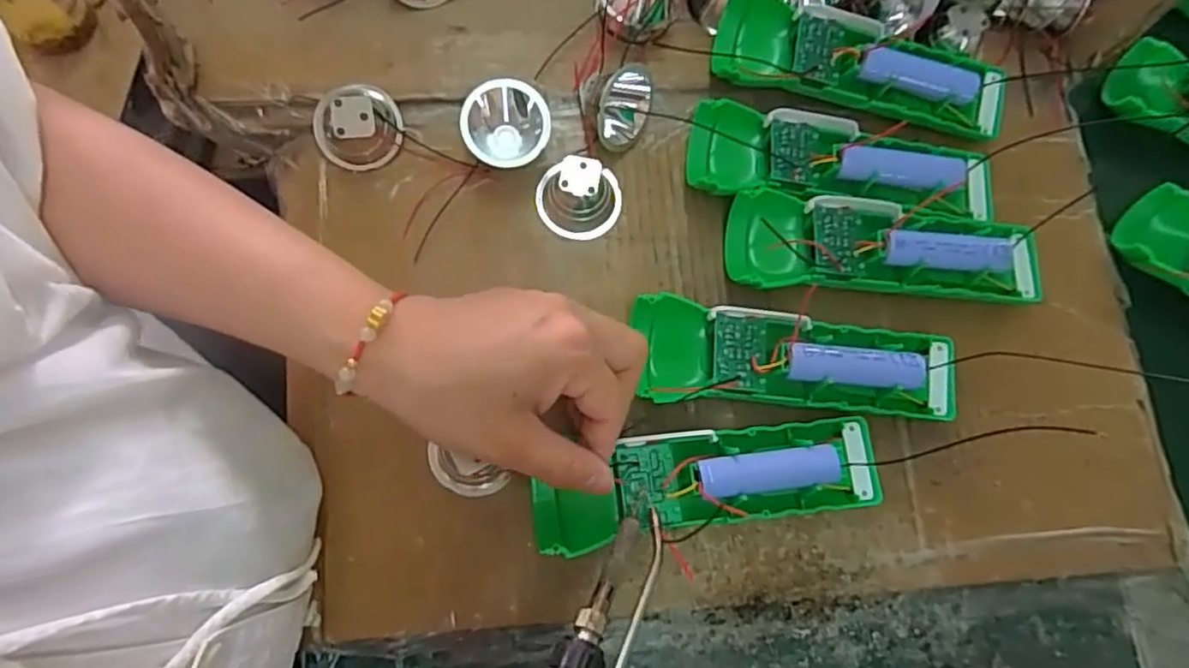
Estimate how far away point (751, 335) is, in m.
0.313
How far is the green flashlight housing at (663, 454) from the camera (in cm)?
30.8
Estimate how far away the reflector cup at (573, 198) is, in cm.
34.5
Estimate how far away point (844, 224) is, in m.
0.326
